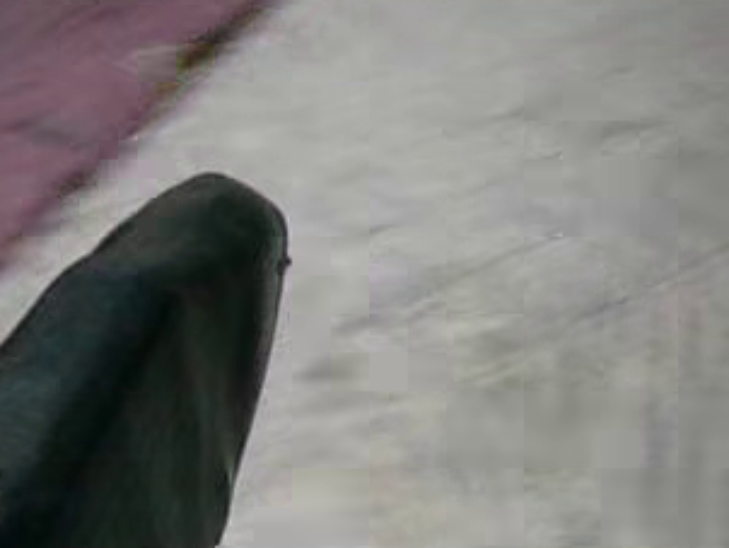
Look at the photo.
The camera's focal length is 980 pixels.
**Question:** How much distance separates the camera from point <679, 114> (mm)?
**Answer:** approximately 907 mm

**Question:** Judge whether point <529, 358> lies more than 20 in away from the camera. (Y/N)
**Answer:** Y

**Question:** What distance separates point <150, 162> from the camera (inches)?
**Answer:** approximately 37.2 in

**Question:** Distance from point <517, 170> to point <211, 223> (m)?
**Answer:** approximately 0.790 m

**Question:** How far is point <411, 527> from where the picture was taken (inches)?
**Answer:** approximately 22.8 in

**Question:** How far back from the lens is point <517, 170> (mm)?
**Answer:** approximately 859 mm

